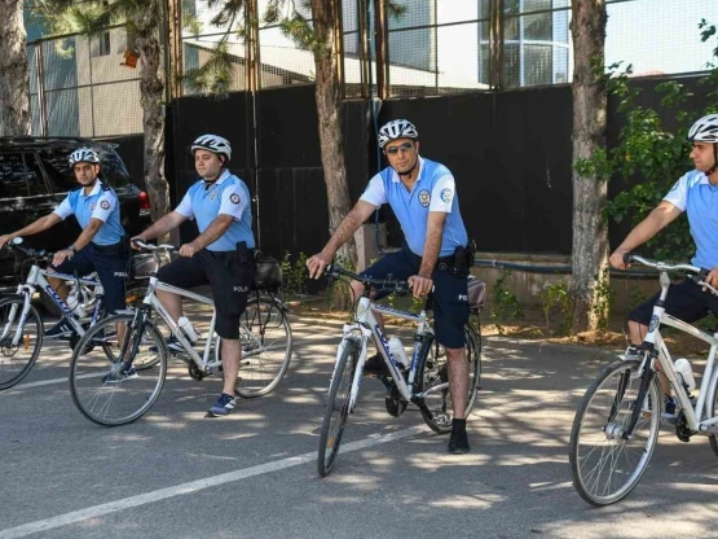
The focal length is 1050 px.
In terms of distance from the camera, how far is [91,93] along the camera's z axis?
750 inches

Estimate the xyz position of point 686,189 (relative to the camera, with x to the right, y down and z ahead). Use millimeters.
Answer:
(1758, -427, 5634)

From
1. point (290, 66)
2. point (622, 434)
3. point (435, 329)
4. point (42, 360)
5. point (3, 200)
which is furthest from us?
point (290, 66)

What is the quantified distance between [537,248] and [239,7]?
14.8ft

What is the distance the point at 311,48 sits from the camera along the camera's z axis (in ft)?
36.7

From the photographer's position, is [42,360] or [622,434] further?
[42,360]

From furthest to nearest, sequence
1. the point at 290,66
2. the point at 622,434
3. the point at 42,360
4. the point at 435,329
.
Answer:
the point at 290,66, the point at 42,360, the point at 435,329, the point at 622,434

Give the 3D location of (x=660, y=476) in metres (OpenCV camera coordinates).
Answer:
(1.67, 1.14, 5.84)

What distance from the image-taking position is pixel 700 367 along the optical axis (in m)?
7.25

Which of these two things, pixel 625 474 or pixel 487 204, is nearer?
pixel 625 474

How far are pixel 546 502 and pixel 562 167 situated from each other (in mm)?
6878

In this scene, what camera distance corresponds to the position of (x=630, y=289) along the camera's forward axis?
1111 centimetres

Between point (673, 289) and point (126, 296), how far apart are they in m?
4.55

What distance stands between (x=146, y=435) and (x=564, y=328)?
184 inches

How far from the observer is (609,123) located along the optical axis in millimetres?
11402

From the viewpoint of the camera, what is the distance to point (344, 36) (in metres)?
13.7

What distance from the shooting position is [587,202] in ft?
32.6

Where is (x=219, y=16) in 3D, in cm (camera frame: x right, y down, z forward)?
(-166, -301, 1247)

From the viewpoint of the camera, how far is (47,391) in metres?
8.18

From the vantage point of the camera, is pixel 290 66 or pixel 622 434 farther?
pixel 290 66

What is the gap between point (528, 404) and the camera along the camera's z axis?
758 cm

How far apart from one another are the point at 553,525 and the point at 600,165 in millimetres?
4852

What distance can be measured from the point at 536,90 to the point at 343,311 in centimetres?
335
